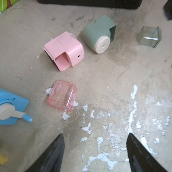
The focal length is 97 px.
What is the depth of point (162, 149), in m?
0.204
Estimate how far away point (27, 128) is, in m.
0.213
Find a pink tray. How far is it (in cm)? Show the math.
Pixel: (62, 95)
Edge pixels: (51, 90), (75, 100)
Apparent size = sqrt((75 - 51)^2 + (100 - 90)^2) = 26 px
Physical size: about 6.4 cm
Depth = focal length * physical size / apparent size = 97 * 6.4 / 26 = 23.9 cm
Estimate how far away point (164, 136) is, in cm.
21.3
